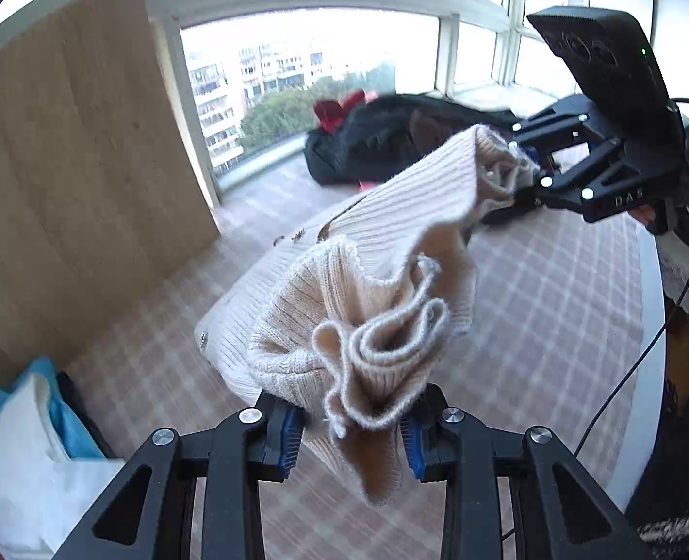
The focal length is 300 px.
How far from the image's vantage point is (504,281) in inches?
12.35

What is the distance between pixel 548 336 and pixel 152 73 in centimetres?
54.3

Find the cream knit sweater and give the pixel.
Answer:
(396, 242)

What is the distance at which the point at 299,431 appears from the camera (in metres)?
0.084

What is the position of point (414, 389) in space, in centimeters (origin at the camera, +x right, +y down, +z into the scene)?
(1.9, 2.9, 7.5)

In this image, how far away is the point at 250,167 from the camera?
49.7 cm

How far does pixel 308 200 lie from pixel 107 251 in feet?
0.955

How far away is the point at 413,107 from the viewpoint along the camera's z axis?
42.2cm

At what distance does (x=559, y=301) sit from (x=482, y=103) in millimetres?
851

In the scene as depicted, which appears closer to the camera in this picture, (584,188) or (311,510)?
(584,188)

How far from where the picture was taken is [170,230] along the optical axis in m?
0.347

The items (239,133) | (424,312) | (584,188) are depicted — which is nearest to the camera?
(424,312)

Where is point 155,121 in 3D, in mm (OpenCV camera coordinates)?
(-230, -191, 270)

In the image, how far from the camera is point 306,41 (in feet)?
1.586

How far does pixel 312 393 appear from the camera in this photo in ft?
0.278

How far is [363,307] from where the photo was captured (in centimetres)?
8.5

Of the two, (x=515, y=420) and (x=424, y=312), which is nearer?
(x=424, y=312)

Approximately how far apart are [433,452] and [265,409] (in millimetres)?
51
